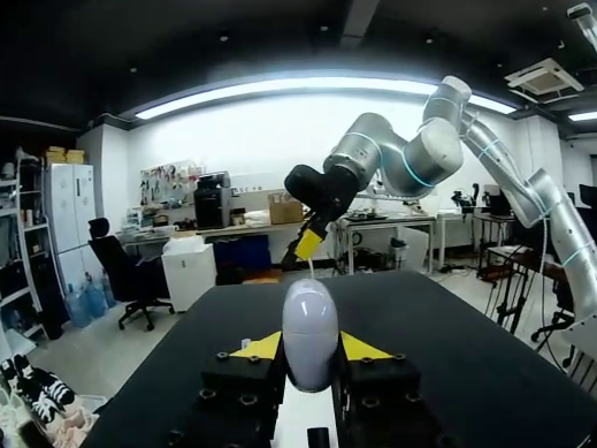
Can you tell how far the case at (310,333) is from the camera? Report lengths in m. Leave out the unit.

0.098

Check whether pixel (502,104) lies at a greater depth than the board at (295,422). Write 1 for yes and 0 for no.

1

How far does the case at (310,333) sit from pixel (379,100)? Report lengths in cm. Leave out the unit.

366.0

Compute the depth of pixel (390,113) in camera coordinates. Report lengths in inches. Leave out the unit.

120.3

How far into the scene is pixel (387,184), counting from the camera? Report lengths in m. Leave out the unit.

0.471

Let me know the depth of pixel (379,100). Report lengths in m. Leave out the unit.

3.052

